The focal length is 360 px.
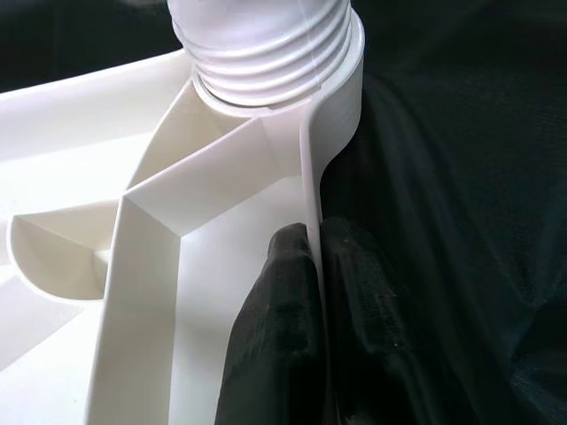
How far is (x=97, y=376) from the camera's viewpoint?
92mm

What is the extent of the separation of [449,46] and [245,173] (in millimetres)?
91

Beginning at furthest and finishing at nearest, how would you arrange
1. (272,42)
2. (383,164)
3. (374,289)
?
(383,164), (272,42), (374,289)

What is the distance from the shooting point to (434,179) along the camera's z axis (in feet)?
0.387

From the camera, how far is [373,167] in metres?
0.125

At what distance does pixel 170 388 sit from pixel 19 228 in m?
0.084

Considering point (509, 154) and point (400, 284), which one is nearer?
point (400, 284)

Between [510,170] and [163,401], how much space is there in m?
0.131

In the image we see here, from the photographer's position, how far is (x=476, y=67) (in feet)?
0.426

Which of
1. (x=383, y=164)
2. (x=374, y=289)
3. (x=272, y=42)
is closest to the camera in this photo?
(x=374, y=289)

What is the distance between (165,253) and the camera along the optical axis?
13.4 centimetres

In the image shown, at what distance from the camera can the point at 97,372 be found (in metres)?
0.092

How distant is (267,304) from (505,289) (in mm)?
76

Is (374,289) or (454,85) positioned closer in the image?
(374,289)

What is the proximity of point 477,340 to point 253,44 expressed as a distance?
0.099 m

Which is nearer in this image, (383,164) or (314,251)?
(314,251)

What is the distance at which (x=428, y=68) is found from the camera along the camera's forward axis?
0.442 ft

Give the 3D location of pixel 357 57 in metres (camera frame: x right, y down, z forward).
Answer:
(0.022, -0.048, 0.112)

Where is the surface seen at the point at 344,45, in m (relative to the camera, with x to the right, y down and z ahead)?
(0.016, -0.047, 0.102)

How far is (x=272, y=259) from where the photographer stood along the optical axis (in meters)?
0.071

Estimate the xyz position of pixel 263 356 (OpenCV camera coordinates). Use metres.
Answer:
(-0.003, 0.022, 0.055)

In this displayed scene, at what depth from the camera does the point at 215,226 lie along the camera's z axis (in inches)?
5.50

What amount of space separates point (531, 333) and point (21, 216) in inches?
6.90
